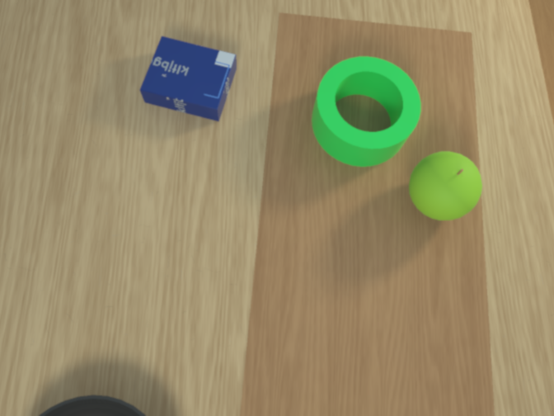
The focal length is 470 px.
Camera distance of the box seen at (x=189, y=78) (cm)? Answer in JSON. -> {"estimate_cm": 53.9}
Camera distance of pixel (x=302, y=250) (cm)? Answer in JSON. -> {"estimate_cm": 51.3}
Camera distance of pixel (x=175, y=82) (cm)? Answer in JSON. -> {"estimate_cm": 53.7}
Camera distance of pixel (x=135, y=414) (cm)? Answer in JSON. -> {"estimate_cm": 42.8}
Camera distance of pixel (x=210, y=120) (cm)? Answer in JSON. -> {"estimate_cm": 55.7}
